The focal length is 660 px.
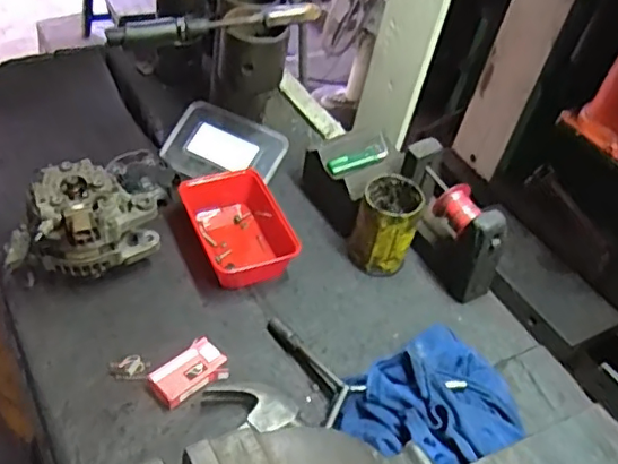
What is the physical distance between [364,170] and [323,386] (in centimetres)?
30.3

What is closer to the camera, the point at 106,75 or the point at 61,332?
the point at 61,332

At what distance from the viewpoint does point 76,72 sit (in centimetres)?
110.5

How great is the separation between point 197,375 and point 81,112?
0.537 m

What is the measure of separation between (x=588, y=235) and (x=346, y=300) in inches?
31.69

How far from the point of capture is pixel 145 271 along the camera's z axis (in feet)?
2.802

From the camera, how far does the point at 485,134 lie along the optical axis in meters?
1.438

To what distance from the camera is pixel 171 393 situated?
2.309ft

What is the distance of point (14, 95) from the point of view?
1071mm

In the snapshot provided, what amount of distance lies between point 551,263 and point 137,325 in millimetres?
761

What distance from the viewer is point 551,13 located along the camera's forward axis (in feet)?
3.896

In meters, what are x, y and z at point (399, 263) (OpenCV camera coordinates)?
(0.118, 0.041, 0.889)

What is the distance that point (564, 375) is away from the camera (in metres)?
0.809

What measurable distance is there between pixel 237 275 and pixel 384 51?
1.854 feet

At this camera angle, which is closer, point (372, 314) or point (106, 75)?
point (372, 314)

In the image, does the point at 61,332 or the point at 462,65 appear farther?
the point at 462,65

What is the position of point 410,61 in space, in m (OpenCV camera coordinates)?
(0.171, -0.289, 1.153)

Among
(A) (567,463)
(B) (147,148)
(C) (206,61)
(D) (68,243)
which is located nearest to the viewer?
(A) (567,463)

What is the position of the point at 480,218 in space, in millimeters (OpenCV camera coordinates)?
(198, -15, 791)

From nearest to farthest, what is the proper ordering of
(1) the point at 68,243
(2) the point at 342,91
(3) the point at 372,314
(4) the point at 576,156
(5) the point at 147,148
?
(1) the point at 68,243
(3) the point at 372,314
(5) the point at 147,148
(4) the point at 576,156
(2) the point at 342,91

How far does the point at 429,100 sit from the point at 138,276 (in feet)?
6.459

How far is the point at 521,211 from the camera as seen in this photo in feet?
5.297

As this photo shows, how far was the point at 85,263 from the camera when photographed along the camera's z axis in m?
0.761
